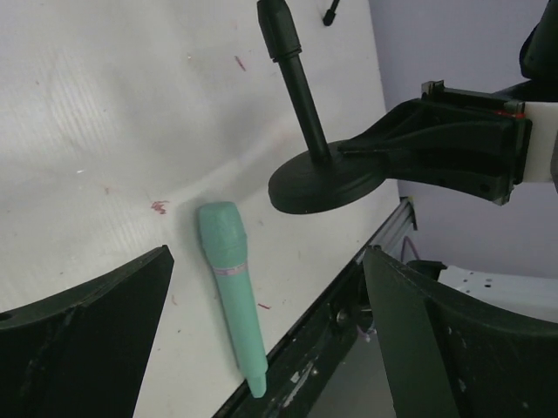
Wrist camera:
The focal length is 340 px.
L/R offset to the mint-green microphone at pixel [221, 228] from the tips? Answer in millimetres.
left: 50 millimetres

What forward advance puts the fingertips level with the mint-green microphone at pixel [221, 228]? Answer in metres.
0.116 metres

